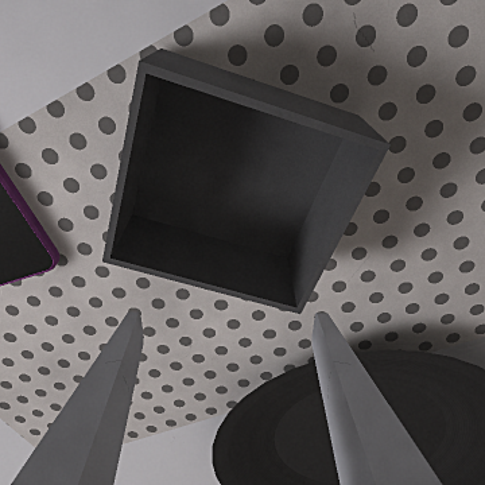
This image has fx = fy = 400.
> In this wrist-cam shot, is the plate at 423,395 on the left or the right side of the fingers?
Relative to the end effector, the plate falls on the right.
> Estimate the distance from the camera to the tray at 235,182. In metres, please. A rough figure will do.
The distance from the camera to the tray comes out to 0.22m.
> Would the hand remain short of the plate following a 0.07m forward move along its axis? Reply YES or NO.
YES
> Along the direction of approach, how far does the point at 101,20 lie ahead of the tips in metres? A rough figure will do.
The approach-axis offset between the TCP and the point at 101,20 is 0.12m.
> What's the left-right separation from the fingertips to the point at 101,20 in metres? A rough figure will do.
Seen from the wrist camera, the point at 101,20 is offset from the fingertips by 0.06m to the left.
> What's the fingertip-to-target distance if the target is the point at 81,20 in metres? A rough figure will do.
The point at 81,20 lies roughly 0.16m from the fingertips.
